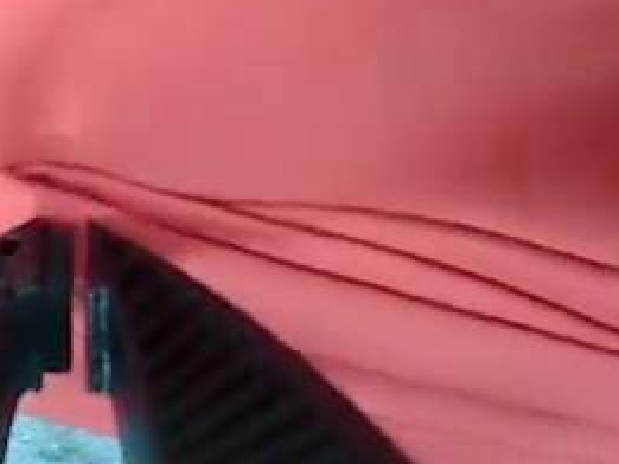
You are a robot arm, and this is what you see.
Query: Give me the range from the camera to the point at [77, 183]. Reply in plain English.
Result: Roughly 13.4 cm.
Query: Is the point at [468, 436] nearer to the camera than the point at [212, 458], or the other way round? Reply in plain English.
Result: The point at [212, 458] sits closer.
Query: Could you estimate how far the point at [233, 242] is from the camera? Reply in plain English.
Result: 13.8 cm or so.
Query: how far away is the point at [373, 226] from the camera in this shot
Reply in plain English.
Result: Somewhere near 13.8 cm.
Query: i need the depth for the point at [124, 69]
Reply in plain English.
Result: 12.5 cm or so.
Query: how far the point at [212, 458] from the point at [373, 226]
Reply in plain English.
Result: They're about 4.9 cm apart.
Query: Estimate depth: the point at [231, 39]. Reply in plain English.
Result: Depth: 12.3 cm.
